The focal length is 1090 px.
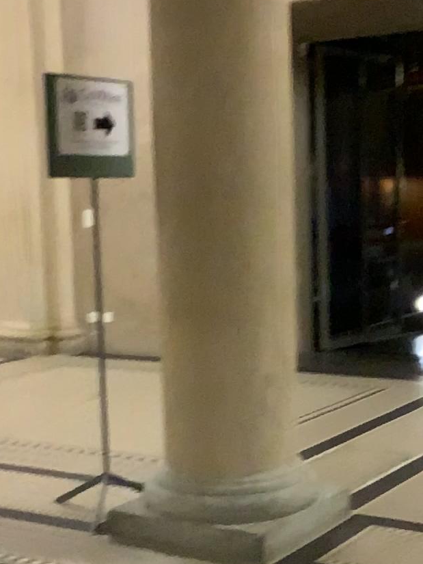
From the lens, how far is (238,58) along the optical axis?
13.0 ft

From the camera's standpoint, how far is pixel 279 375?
4.10 meters

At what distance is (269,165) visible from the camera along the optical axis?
4032 millimetres

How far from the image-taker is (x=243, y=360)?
4080 millimetres

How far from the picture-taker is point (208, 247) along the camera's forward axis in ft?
13.2

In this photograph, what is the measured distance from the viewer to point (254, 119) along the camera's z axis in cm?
400

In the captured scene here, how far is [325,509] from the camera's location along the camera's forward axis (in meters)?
4.24

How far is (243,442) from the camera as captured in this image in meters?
4.12
